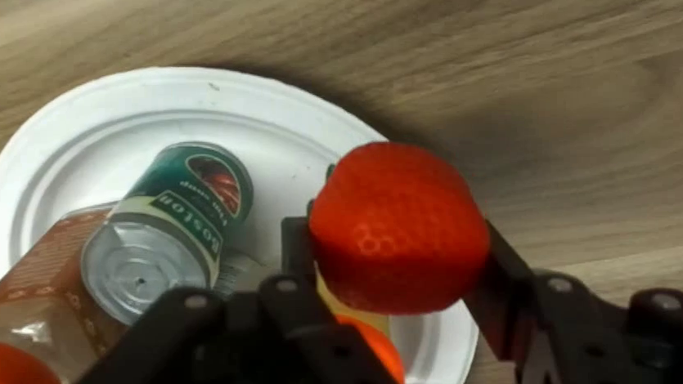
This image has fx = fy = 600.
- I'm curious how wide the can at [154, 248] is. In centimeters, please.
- 4.0 centimeters.
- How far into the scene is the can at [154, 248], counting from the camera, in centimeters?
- 19.0 centimeters.
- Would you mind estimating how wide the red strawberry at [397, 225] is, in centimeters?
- 4.3 centimeters.
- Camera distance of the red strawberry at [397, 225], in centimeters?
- 14.0 centimeters.
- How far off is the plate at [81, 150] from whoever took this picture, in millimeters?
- 242 millimeters.
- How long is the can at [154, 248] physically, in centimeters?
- 7.8 centimeters.
